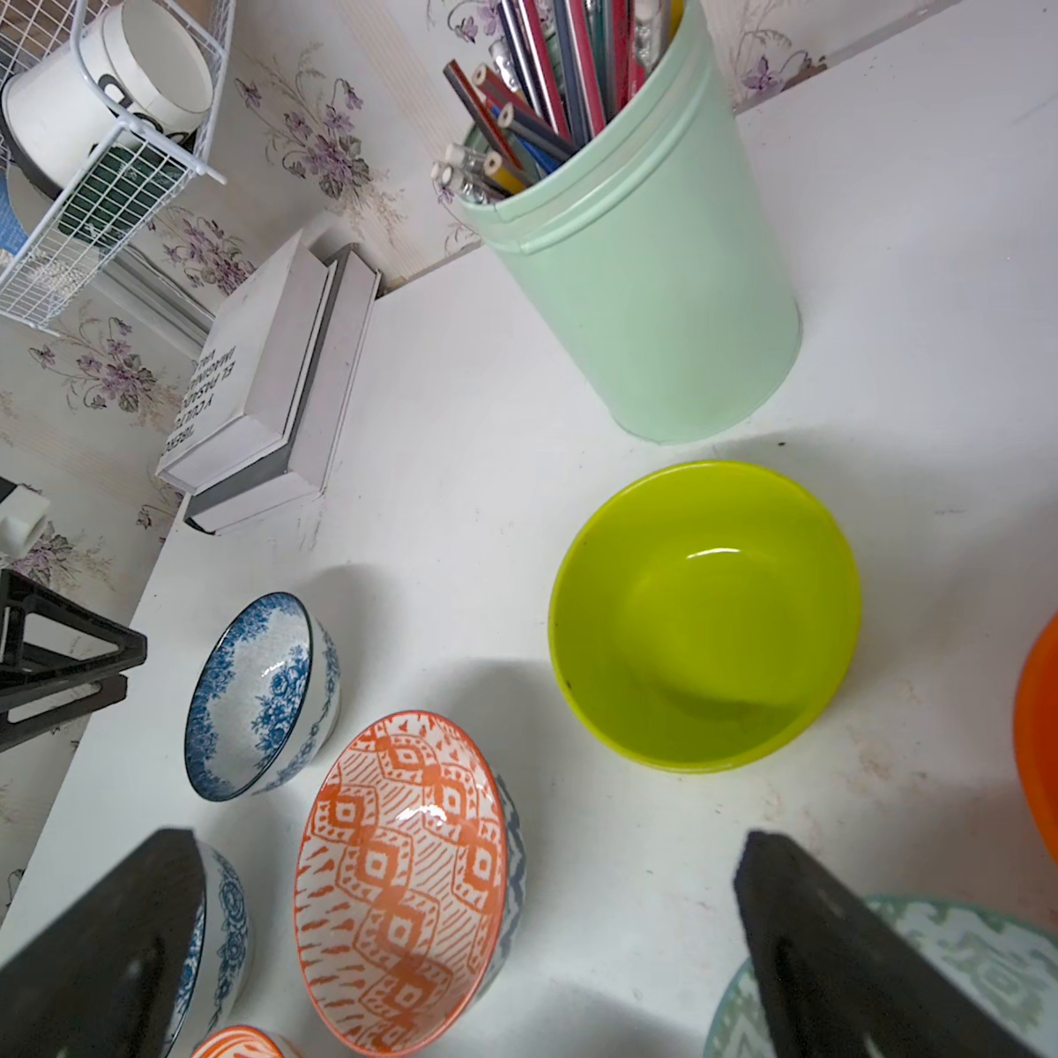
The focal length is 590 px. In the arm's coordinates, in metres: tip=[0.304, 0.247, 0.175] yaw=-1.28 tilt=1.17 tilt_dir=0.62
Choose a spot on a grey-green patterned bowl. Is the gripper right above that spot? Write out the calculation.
Grey-green patterned bowl: at (1054, 994)
Going straight down, the gripper lands at: (756, 917)
Error right in the picture: about 0.071 m
Error up in the picture: about -0.017 m
Picture right, in the arm's axes = (cos(yaw), sin(yaw)) = (cos(-1.28), sin(-1.28)) = (0.287, -0.958)
Picture up, in the arm's axes = (-sin(yaw), cos(yaw)) = (0.958, 0.287)
Move = error right * picture right + error up * picture up = 0.071 * (0.287, -0.958) + (-0.017) * (0.958, 0.287) = (0.004, -0.073) m
Goal = tip + move = (0.304, 0.247) + (0.004, -0.073) = (0.308, 0.174) m
Distance to move = sqrt(0.004^2 + (-0.073)^2) = 0.073 m
Lined up (within 0.02 m)? 0.073 >= 0.02, so no
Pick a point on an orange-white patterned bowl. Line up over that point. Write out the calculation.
Orange-white patterned bowl: at (407, 894)
Going straight down, the gripper lands at: (756, 917)
Error right in the picture: about -0.150 m
Error up in the picture: about 0.011 m
Picture right, in the arm's axes = (cos(yaw), sin(yaw)) = (cos(-1.28), sin(-1.28)) = (0.287, -0.958)
Picture up, in the arm's axes = (-sin(yaw), cos(yaw)) = (0.958, 0.287)
Move = error right * picture right + error up * picture up = -0.150 * (0.287, -0.958) + 0.011 * (0.958, 0.287) = (-0.033, 0.147) m
Goal = tip + move = (0.304, 0.247) + (-0.033, 0.147) = (0.271, 0.394) m
Distance to move = sqrt((-0.033)^2 + 0.147^2) = 0.151 m
Lined up before moving (within 0.02 m)? 0.151 >= 0.02, so no
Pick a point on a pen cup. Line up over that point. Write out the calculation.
Pen cup: at (637, 248)
Going straight down, the gripper lands at: (756, 917)
Error right in the picture: about 0.039 m, after correcting for the viewing angle (in raw pixels, the point is left of the landing spot)
Error up in the picture: about 0.195 m
Picture right, in the arm's axes = (cos(yaw), sin(yaw)) = (cos(-1.28), sin(-1.28)) = (0.287, -0.958)
Picture up, in the arm's axes = (-sin(yaw), cos(yaw)) = (0.958, 0.287)
Move = error right * picture right + error up * picture up = 0.039 * (0.287, -0.958) + 0.195 * (0.958, 0.287) = (0.198, 0.019) m
Goal = tip + move = (0.304, 0.247) + (0.198, 0.019) = (0.502, 0.266) m
Distance to move = sqrt(0.198^2 + 0.019^2) = 0.199 m
Lined up before moving (within 0.02 m)? 0.199 >= 0.02, so no
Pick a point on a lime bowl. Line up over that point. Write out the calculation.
Lime bowl: at (707, 600)
Going straight down, the gripper lands at: (756, 917)
Error right in the picture: about 0.012 m, after correcting for the viewing angle (in raw pixels, the point is left of the landing spot)
Error up in the picture: about 0.108 m
Picture right, in the arm's axes = (cos(yaw), sin(yaw)) = (cos(-1.28), sin(-1.28)) = (0.287, -0.958)
Picture up, in the arm's axes = (-sin(yaw), cos(yaw)) = (0.958, 0.287)
Move = error right * picture right + error up * picture up = 0.012 * (0.287, -0.958) + 0.108 * (0.958, 0.287) = (0.107, 0.019) m
Goal = tip + move = (0.304, 0.247) + (0.107, 0.019) = (0.411, 0.266) m
Distance to move = sqrt(0.107^2 + 0.019^2) = 0.109 m
Lined up before moving (within 0.02 m)? 0.109 >= 0.02, so no
